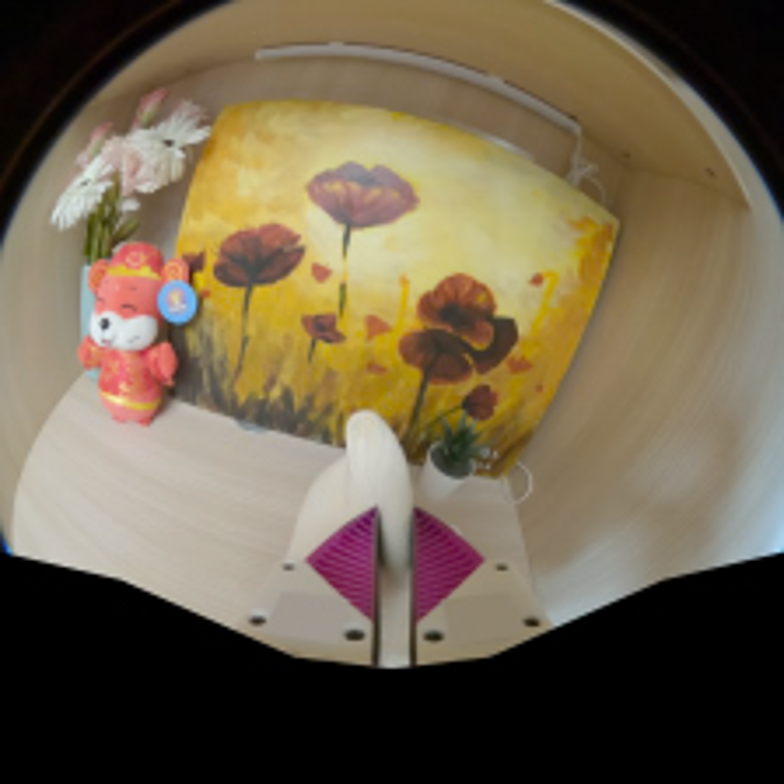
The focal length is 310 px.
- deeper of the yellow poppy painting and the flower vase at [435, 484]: flower vase
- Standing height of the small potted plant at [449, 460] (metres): 0.118
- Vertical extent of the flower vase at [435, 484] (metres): 0.054
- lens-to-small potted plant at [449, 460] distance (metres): 0.350
